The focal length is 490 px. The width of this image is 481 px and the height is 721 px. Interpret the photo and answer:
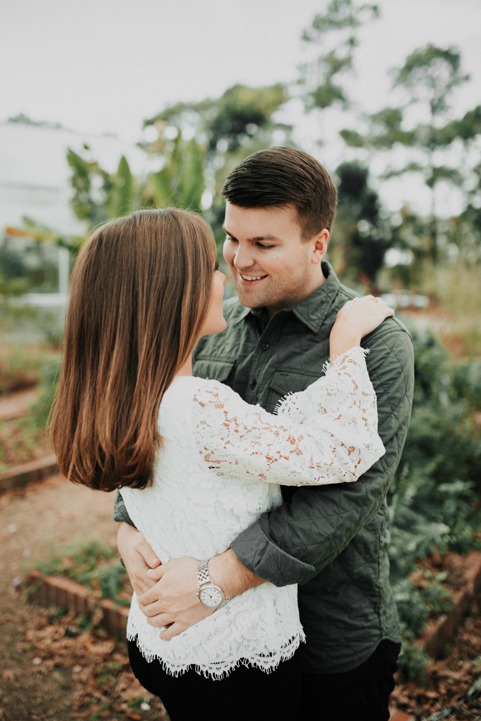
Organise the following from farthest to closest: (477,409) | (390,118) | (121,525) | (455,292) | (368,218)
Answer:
(390,118), (368,218), (455,292), (477,409), (121,525)

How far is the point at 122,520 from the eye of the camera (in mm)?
1731

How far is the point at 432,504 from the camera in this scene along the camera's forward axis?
360 centimetres

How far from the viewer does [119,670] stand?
2.72 m

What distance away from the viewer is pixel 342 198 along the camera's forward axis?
1603 cm

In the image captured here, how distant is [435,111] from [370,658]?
2448 centimetres

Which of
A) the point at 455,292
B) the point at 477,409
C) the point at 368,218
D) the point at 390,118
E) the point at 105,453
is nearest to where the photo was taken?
the point at 105,453

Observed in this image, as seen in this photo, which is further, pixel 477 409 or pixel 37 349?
pixel 37 349

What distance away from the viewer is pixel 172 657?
1.33 m

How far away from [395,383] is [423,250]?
2152 centimetres

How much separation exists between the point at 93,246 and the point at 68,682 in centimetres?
246

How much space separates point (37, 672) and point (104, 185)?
5786mm

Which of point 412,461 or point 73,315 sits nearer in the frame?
point 73,315

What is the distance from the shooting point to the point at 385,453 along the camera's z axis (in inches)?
55.4

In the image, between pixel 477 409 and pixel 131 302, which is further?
pixel 477 409

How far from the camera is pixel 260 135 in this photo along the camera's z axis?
23484 millimetres

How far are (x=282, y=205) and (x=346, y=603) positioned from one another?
132cm

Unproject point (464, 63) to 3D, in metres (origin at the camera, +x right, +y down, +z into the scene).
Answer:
(9.36, -12.42, 20.67)

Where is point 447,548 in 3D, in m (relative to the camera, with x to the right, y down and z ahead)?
(1.46, 1.32, 3.48)

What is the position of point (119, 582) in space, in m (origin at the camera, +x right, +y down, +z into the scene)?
(-0.75, 1.38, 3.07)

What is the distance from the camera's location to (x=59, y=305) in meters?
11.1

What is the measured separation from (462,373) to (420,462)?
1.90m

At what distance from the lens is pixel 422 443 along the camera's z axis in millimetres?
3920
